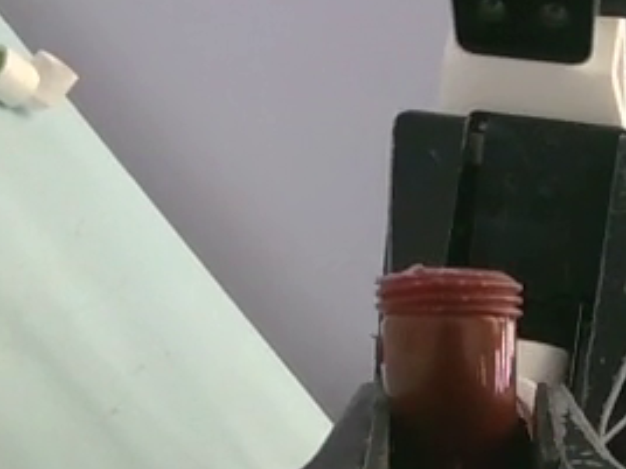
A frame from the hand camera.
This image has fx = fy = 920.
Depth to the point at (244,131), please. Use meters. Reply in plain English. The estimated depth of the point at (244,131) from the camera is 0.897 meters.
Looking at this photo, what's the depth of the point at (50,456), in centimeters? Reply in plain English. The point at (50,456) appears at a camera distance of 52.0 centimeters.
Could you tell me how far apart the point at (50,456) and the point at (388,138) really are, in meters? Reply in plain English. In the real scene, the point at (50,456) and the point at (388,138) are separated by 0.459 meters, point to point.
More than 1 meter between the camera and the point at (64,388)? no
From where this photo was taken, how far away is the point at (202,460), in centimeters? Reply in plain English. The camera sees the point at (202,460) at a depth of 63.2 centimeters.
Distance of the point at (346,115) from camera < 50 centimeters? no
